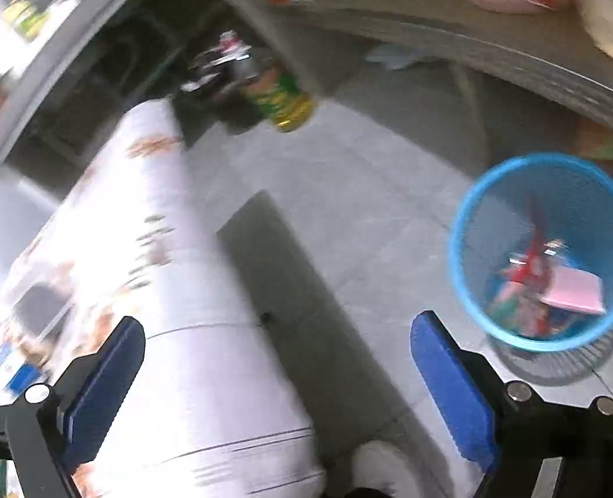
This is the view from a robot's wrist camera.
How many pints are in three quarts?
Six pints
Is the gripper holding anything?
No, the gripper's fingers are open and empty.
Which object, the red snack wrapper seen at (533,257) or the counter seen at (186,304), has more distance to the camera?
The red snack wrapper.
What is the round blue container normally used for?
It is normally used for holding rubbish.
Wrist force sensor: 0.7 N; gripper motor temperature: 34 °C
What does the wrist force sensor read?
The wrist force sensor reads 0.7 N.
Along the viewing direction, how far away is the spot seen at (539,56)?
About 28.0 cm.
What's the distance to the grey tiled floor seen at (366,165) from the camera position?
About 88.2 cm.
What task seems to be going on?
The gripper seems to be tidying up or throwing away rubbish.
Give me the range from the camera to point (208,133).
About 149.9 cm.
